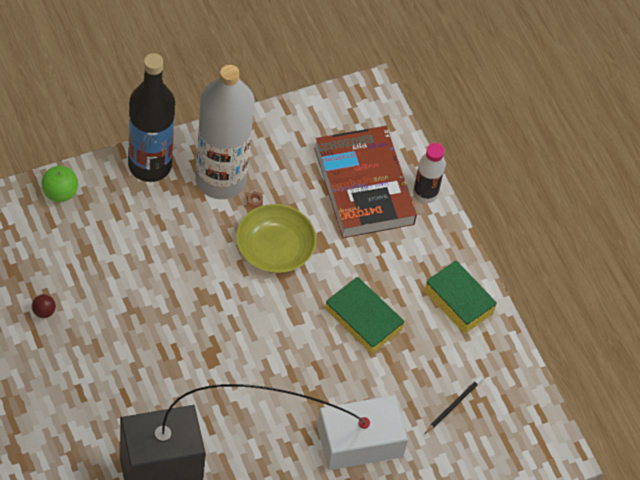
Camera-to-pencil at x=454, y=404 range? Use a full sentence. In this image, the depth of the pencil at x=454, y=404 is roughly 3.64 m.
how about the bottle at x=429, y=174, is it farther than 4.8 m from the camera
(yes/no) no
The bottle at x=429, y=174 is how far from the book at x=365, y=181? Use a full sentence. The estimated distance from the bottle at x=429, y=174 to the book at x=365, y=181 is 0.12 m.
Compare pixel x=303, y=38 with the ball at x=43, y=306: which one is closer to the camera? Use a full sentence. Between the ball at x=43, y=306 and pixel x=303, y=38, the nearer to the camera turns out to be the ball at x=43, y=306.
From this vantage point, how far off is the book at x=365, y=181? Use a full sentence. The camera is separated from the book at x=365, y=181 by 3.82 m.
